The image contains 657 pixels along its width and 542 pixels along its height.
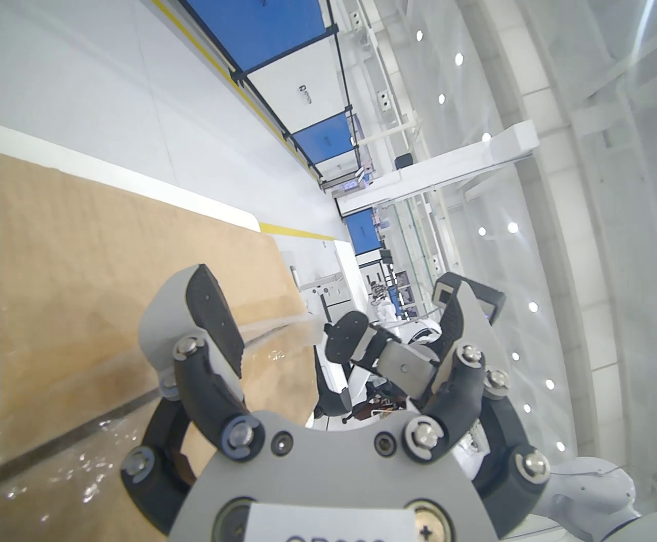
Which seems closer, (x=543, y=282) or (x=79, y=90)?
(x=79, y=90)

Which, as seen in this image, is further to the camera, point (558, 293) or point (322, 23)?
point (558, 293)

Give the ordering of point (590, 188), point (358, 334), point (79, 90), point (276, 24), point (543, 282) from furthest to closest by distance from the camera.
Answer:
point (543, 282), point (590, 188), point (276, 24), point (79, 90), point (358, 334)

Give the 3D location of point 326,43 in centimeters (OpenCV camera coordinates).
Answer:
(-8.9, -235.9, 242.6)

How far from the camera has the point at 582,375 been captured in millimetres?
6437

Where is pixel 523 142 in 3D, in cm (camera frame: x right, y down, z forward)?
(472.9, -322.8, 584.7)

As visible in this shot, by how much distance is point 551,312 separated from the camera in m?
6.972

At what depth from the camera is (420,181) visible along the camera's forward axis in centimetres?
702.6

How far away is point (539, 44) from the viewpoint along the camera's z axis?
18.595 feet

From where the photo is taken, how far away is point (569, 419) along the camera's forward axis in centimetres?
639.9

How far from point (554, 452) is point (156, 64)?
11.253m

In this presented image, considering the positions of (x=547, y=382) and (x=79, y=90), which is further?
(x=547, y=382)

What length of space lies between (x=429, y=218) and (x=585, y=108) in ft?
15.801

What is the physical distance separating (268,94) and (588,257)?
331.04 inches

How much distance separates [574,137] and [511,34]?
320.7 centimetres

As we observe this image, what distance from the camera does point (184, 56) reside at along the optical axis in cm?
168.8

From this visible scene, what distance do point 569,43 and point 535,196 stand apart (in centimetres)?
392.1

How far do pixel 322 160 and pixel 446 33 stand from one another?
573.6 cm

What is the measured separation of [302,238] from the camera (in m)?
3.381

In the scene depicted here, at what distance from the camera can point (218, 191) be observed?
173.0 centimetres

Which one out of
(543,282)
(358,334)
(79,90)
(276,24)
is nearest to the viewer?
(358,334)

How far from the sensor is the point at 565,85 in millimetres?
5702

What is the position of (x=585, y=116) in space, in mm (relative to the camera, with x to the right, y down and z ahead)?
(6499, -4008, 5617)
